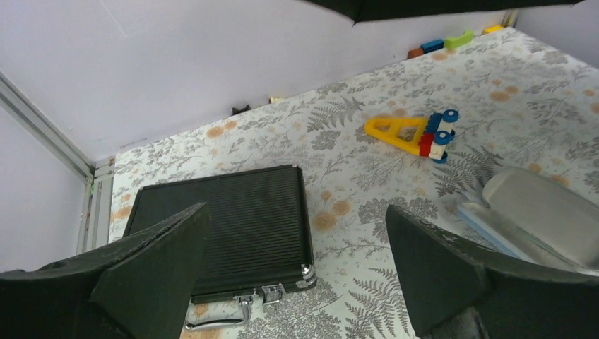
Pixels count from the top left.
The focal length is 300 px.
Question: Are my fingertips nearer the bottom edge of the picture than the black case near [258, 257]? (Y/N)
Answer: N.

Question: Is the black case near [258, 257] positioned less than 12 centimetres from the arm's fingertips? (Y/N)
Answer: N.

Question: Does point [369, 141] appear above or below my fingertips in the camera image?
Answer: Above.

